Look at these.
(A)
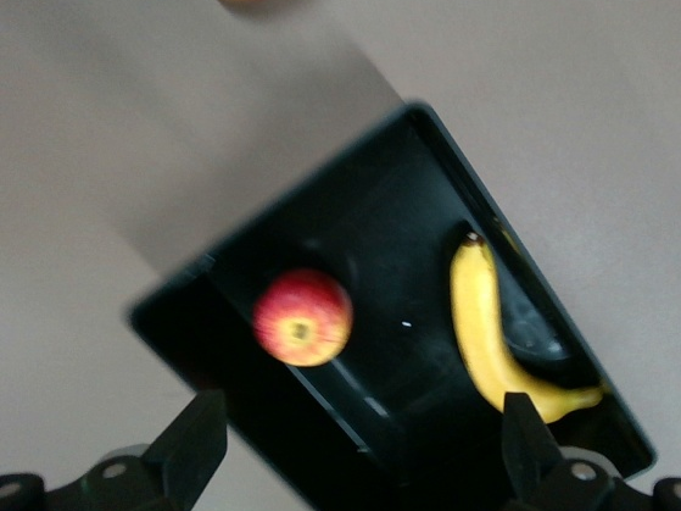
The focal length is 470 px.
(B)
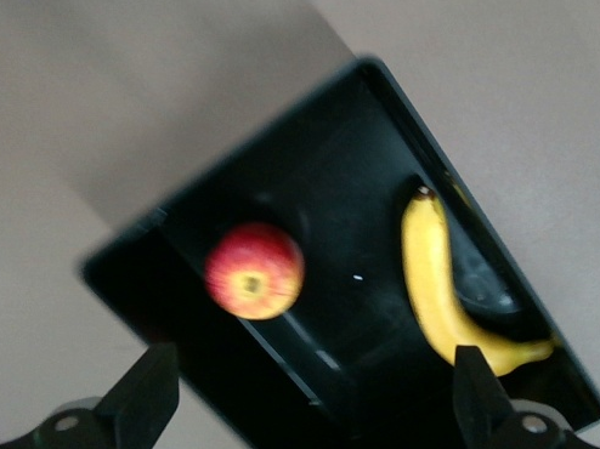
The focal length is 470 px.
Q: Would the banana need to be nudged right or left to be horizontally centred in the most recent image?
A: Left
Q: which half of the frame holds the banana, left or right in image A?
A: Right
